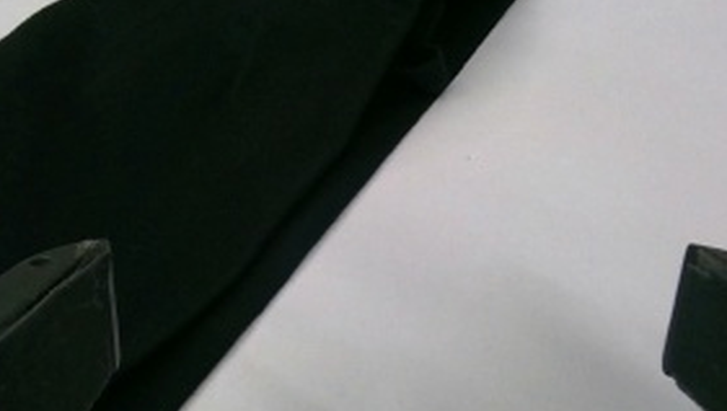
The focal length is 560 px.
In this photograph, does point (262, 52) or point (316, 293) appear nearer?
point (316, 293)

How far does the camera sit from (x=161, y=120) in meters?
0.23

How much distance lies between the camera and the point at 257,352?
0.561 ft

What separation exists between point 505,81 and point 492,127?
2.9cm

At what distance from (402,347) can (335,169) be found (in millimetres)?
77

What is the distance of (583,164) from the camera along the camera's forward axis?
8.14 inches

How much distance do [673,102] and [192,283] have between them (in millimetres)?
192

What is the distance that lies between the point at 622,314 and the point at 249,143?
0.473ft

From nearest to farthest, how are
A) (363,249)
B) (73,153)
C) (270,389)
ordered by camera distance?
(270,389), (363,249), (73,153)

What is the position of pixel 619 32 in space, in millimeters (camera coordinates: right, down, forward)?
(112, -76, 254)

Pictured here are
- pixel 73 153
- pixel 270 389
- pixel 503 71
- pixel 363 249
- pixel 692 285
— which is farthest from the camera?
pixel 503 71

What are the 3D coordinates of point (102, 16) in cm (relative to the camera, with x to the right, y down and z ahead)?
(-12.5, -9.0, 26.2)

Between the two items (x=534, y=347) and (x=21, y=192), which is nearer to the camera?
(x=534, y=347)

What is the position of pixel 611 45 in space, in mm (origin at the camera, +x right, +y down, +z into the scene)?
(107, -69, 249)

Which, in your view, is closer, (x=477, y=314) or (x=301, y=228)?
(x=477, y=314)

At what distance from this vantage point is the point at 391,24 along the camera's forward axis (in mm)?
219

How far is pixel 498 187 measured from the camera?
0.20m

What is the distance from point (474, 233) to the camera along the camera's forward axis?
0.19 m

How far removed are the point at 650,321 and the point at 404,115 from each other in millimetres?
117

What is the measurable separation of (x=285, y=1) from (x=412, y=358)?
0.532 ft

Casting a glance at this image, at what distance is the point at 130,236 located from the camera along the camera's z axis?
19.7 cm

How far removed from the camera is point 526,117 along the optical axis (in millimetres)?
226

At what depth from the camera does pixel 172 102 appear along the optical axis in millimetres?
233
